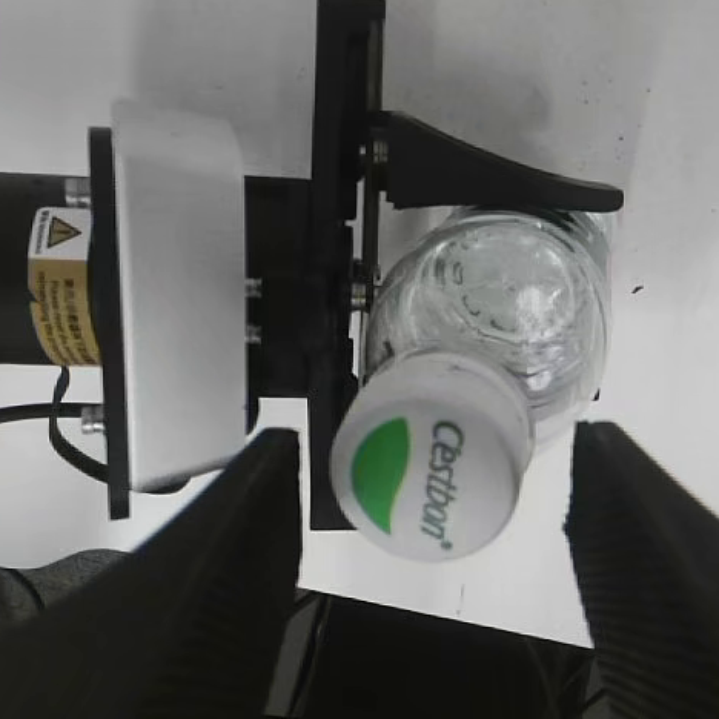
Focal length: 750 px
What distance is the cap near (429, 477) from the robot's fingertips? 2 millimeters
